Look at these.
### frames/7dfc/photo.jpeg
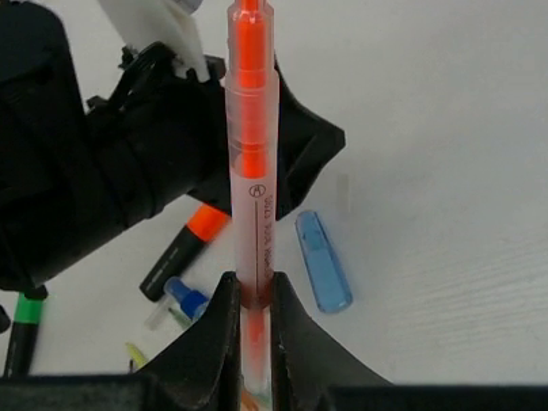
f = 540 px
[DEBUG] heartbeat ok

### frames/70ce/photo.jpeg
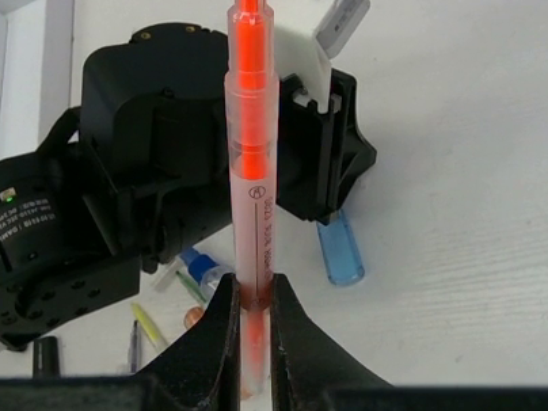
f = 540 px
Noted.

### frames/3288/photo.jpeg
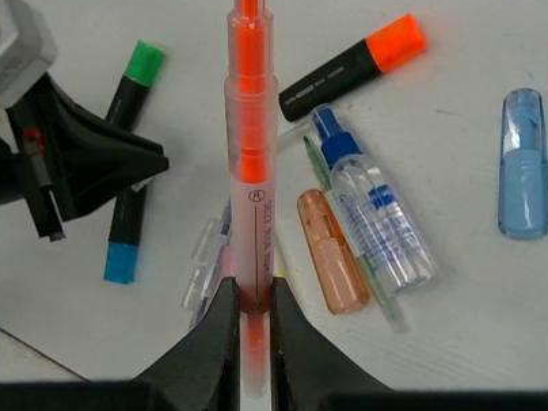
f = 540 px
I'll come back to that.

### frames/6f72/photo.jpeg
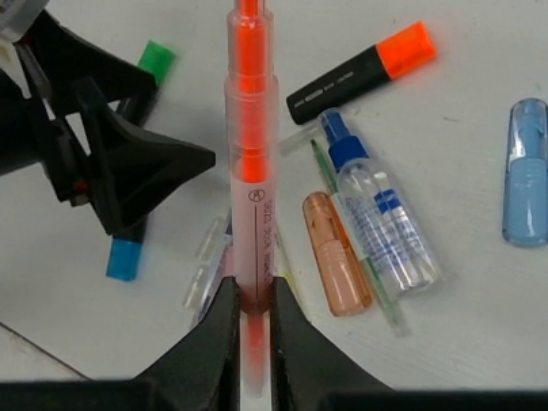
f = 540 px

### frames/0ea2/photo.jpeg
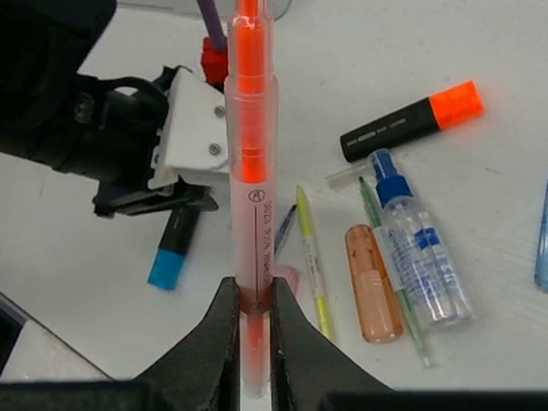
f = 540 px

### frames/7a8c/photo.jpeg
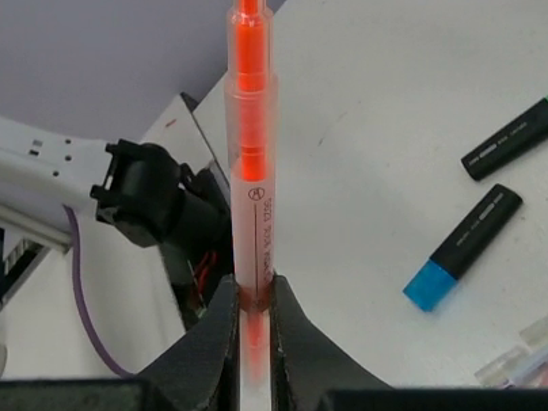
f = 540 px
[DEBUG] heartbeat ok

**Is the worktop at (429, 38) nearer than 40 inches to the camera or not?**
Yep.

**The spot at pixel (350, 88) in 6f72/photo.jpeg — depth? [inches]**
I'd say 14 inches.

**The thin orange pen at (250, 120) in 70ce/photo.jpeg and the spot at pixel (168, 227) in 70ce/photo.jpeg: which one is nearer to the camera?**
The thin orange pen at (250, 120) in 70ce/photo.jpeg is the nearer one.

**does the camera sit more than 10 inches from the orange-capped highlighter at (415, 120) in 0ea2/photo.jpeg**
Yep.

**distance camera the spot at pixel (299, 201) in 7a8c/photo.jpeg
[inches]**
21 inches or so.

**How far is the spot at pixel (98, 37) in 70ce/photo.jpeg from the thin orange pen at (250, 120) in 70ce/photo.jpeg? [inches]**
That's roughly 22 inches.

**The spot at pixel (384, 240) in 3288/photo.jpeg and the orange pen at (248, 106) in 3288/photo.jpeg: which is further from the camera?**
The spot at pixel (384, 240) in 3288/photo.jpeg is farther.

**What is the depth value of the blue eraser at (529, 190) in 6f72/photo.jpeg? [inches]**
It's roughly 12 inches from the lens.

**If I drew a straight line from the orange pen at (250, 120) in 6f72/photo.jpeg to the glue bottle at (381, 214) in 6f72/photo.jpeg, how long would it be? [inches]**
Close to 10 inches.

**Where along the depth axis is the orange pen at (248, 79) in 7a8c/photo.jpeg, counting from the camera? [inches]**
Roughly 4 inches.

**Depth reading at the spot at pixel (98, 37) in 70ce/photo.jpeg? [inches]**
24 inches, roughly.

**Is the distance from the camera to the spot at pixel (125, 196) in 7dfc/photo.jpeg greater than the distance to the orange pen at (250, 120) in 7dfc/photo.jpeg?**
Yep.

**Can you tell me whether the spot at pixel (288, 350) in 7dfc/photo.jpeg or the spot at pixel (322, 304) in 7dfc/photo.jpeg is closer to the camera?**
The spot at pixel (288, 350) in 7dfc/photo.jpeg is the nearer one.

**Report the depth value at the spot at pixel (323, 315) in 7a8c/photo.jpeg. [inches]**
Depth: 18 inches.

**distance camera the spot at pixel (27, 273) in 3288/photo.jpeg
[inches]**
It's 20 inches away.

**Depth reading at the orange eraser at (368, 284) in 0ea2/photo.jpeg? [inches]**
15 inches from the camera.

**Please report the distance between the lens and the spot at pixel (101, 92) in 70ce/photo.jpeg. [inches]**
That's 8 inches.

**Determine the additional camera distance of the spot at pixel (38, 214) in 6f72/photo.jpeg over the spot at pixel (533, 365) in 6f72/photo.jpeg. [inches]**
My estimate is 8 inches.

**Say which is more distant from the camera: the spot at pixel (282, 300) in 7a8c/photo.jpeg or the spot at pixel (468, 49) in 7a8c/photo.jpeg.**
My answer is the spot at pixel (468, 49) in 7a8c/photo.jpeg.

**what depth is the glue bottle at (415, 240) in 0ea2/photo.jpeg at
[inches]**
Roughly 14 inches.

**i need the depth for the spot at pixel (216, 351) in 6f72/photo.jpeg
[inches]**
Around 4 inches.

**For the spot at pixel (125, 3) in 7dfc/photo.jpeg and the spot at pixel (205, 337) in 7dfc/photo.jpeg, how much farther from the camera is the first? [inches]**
Looks like 5 inches.

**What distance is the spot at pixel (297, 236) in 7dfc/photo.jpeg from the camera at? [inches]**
Roughly 18 inches.

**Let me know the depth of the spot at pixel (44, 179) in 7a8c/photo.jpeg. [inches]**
Depth: 19 inches.

